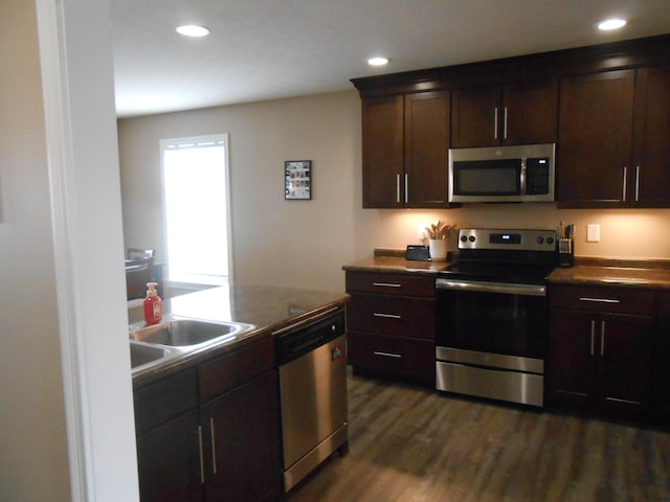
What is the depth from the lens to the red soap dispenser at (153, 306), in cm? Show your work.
Opposite edges: (152, 282), (153, 325)
Actual size parallel to the image plane ≈ 18.8 cm
Size in pixels = √((153 - 152)² + (325 - 282)²) = 43 px
Focal length ≈ 510 px
Depth = focal length · actual size / size in pixels = 510 · 18.8 / 43 = 223.0 cm
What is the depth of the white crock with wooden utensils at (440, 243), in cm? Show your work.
Opposite edges: (440, 219), (440, 261)
Actual size parallel to the image plane ≈ 32.4 cm
Size in pixels = 261 - 219 = 42 px
Depth = focal length · actual size / size in pixels = 510 · 32.4 / 42 = 393.4 cm
